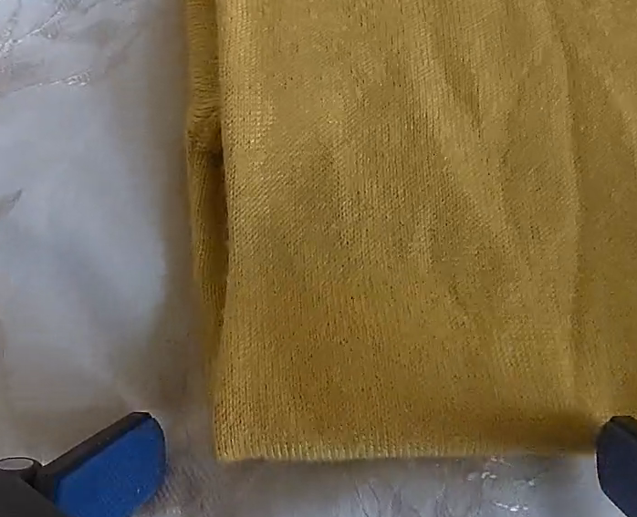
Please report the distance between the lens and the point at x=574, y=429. approx. 0.135 meters
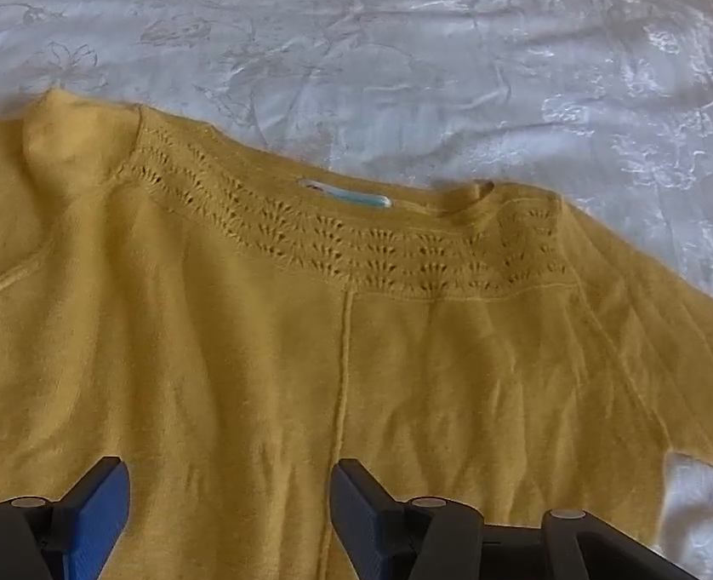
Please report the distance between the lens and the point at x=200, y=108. approx. 0.413 meters
